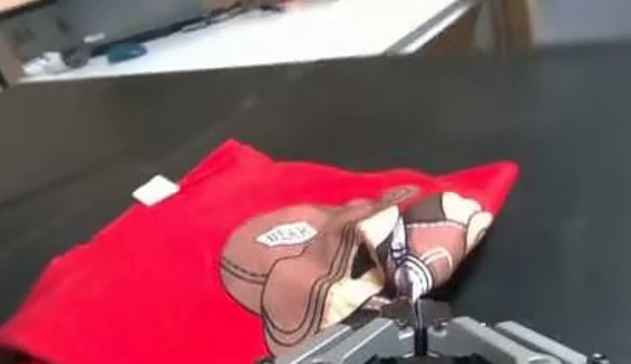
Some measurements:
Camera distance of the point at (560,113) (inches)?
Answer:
around 15.2in
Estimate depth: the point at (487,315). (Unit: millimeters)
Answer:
around 241mm
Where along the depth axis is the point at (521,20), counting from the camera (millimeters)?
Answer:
around 972mm
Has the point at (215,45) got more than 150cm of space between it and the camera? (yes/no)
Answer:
no
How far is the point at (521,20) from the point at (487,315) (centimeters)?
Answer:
around 89.0cm
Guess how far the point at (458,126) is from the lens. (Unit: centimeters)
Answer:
around 42.7cm
